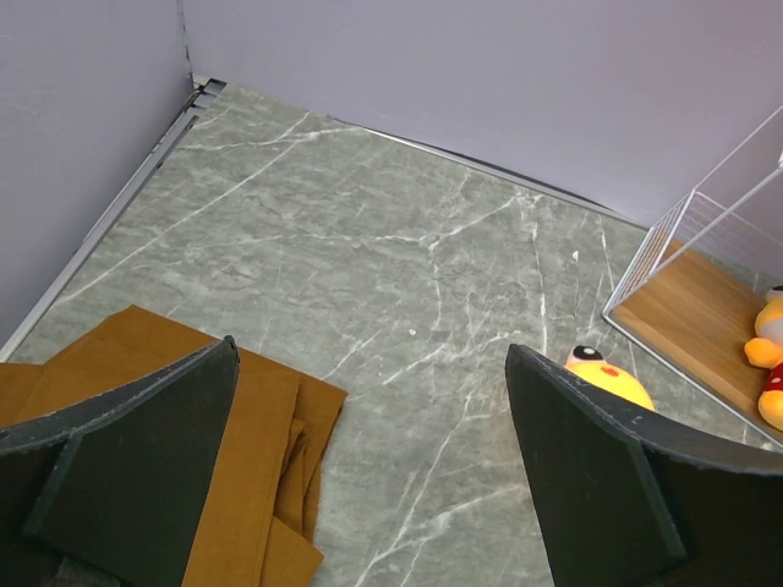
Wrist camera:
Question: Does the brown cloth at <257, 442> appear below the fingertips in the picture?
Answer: yes

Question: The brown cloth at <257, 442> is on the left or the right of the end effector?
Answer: left

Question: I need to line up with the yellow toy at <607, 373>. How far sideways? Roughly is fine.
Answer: right 21 centimeters

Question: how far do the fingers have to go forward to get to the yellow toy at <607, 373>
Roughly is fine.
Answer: 15 centimeters

